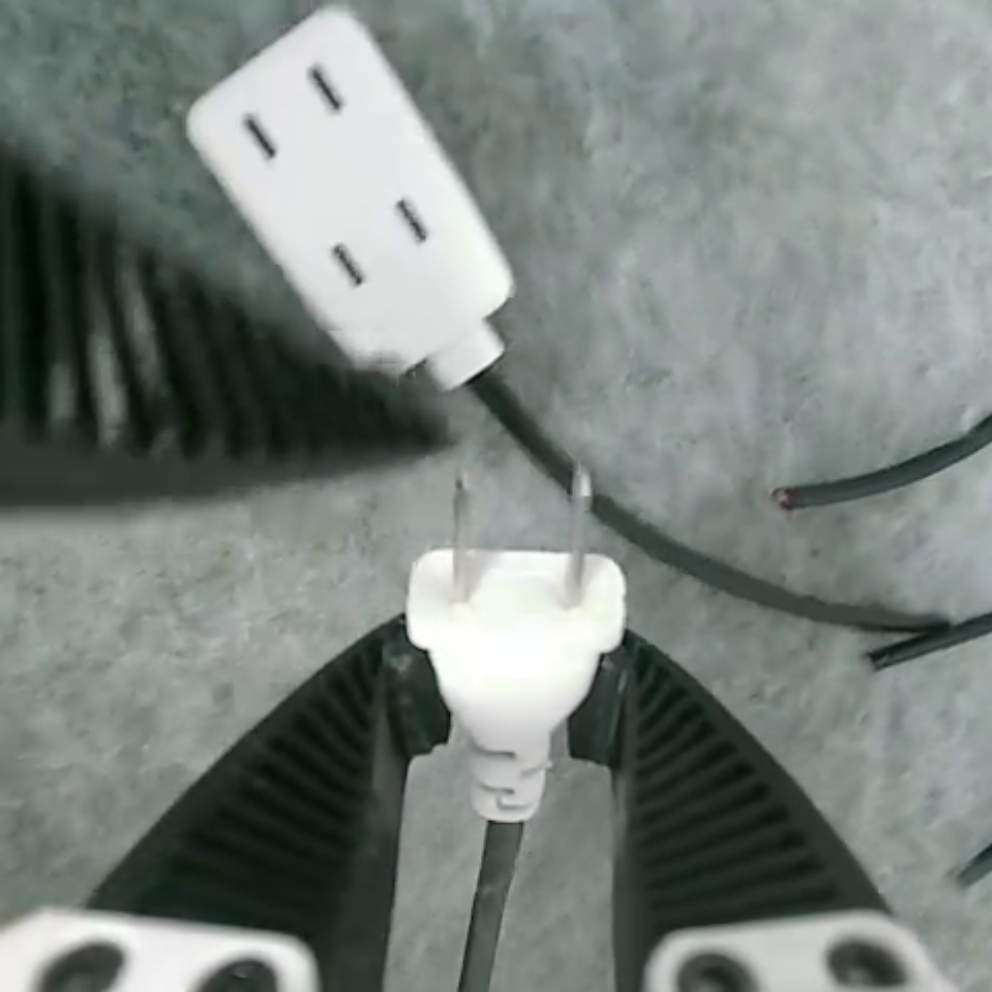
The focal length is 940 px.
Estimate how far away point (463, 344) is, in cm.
16.5
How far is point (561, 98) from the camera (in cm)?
17.3
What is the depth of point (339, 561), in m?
0.18
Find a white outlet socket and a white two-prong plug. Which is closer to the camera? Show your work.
White outlet socket: at (352, 187), depth ~ 15.1 cm
White two-prong plug: at (513, 618), depth ~ 11.9 cm
Depths: 11.9 < 15.1
Closer: white two-prong plug
